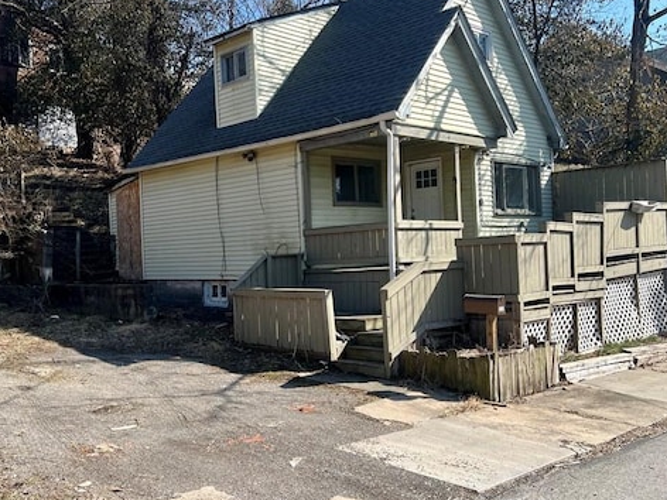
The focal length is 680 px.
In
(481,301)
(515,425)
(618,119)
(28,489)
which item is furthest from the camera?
(618,119)

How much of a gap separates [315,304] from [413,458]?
4.05 metres

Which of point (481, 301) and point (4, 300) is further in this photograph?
point (4, 300)

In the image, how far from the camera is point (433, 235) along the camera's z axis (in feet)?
39.8

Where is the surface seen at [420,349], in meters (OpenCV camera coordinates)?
(1.28, 1.48, 10.17)

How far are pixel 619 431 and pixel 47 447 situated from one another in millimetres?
6059

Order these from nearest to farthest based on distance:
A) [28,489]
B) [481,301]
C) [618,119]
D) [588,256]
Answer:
[28,489], [481,301], [588,256], [618,119]

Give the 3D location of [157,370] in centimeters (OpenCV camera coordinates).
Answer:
(-267, 183, 1009)

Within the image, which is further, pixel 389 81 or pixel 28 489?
pixel 389 81

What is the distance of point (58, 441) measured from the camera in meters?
6.29

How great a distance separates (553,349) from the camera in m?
9.97

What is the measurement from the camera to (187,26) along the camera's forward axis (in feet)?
82.1

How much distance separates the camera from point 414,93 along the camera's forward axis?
1214 cm

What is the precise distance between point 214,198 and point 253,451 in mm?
9497

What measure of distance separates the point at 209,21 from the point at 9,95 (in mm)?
9898

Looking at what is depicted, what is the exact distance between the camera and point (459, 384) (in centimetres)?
917

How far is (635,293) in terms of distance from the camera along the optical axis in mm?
14033

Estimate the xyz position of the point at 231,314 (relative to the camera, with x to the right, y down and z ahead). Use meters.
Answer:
(-2.13, 1.33, 13.90)

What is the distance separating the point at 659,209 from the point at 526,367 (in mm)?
7385

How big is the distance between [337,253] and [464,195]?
3.93 metres

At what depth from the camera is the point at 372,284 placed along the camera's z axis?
462 inches

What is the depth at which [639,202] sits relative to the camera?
14.0 meters
